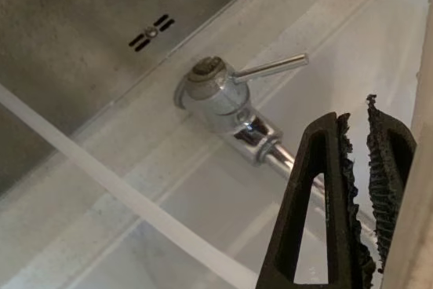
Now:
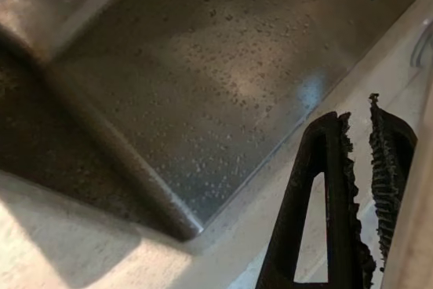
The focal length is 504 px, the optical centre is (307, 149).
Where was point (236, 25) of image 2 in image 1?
[20, 64]
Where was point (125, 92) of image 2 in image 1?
out of view
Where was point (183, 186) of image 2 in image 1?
out of view
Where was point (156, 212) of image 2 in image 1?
out of view
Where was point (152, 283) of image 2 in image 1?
out of view
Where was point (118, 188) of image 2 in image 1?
out of view
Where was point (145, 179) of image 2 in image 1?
out of view
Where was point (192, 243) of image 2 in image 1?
out of view
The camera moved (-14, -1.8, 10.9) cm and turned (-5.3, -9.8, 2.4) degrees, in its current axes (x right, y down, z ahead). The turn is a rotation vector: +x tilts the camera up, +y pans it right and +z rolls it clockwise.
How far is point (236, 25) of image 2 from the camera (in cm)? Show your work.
Match in image 1: (20, 64)
Lens distortion: small
Corrected for the turn = (20, 64) rotated by (5.3, 9.8, -2.4) degrees = (117, 33)
Disparity in x = 117 − 236 = -119 px
Pixels from centre = 117 − 307 = -190 px
Depth = (focal length × move right − pixels from centre × move ahead) / disparity = (504 × (-14) − (-190) × 10.9) / (-119) = (-7056 − (-2071)) / (-119) = -4985 / (-119) = 41.9 cm
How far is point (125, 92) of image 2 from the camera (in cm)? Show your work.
Match in image 1: out of view, so can't triangulate
Depth ≈ 39.9 cm
